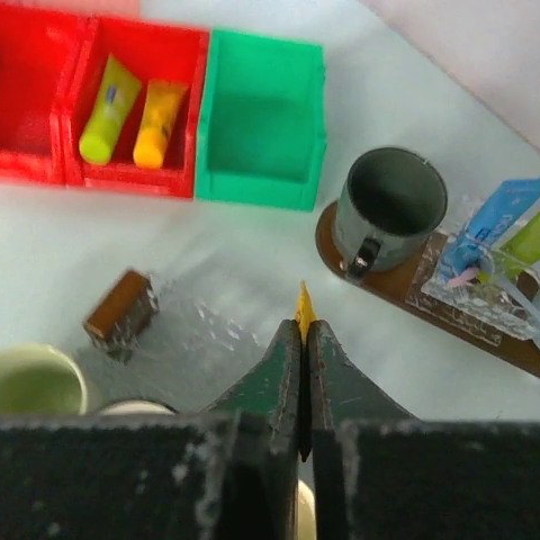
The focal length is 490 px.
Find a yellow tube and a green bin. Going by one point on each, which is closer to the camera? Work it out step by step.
Yellow tube: at (122, 84), depth ~ 50.2 cm
Green bin: at (261, 132), depth ~ 55.3 cm
Comparison: 50.2 < 55.3
Answer: yellow tube
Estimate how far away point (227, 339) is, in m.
0.450
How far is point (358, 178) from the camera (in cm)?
43.4
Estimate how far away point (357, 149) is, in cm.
56.4
